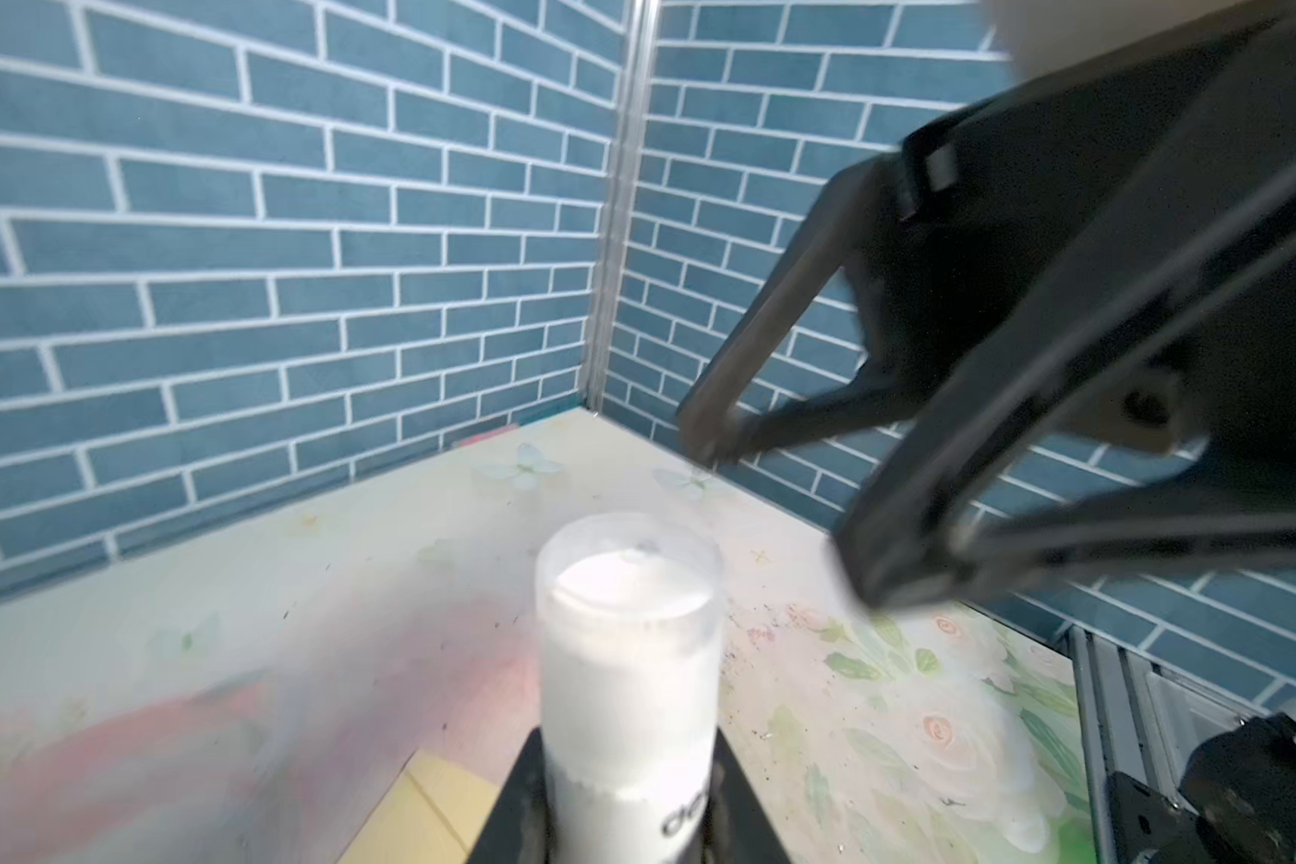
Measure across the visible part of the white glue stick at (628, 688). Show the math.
Physical size ≈ 2.3 cm
Opposite edges: (541, 688), (717, 688)
Size in pixels = 717 - 541 = 176 px
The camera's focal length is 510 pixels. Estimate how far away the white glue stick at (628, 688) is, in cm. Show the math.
Distance = focal length · physical size / size in pixels = 510 · 2.3 / 176 = 6.7 cm
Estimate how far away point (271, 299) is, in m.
0.480
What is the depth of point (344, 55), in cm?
45.1
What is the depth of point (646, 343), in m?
0.840
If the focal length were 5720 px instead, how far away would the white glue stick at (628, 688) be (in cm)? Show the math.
Distance = focal length · physical size / size in pixels = 5720 · 2.3 / 176 = 74.7 cm
